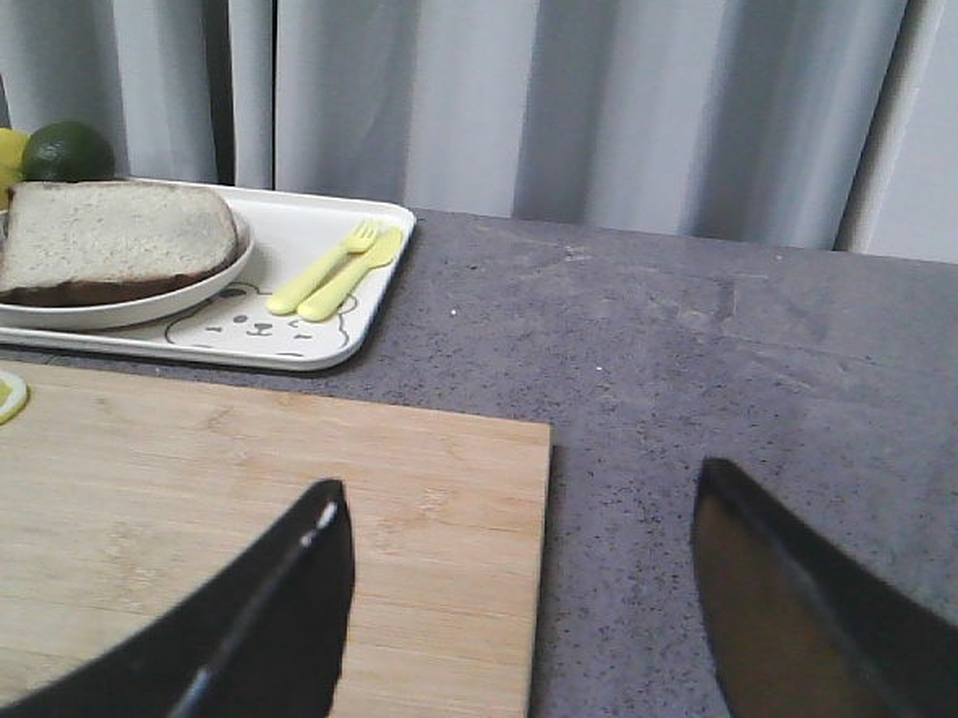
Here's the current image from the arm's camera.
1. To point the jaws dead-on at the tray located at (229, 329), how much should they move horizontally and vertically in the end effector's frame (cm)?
19.0 centimeters left, 12.2 centimeters down.
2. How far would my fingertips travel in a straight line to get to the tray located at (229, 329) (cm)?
44.3 centimeters.
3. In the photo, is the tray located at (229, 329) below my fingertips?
No.
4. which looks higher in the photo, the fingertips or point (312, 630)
The fingertips.
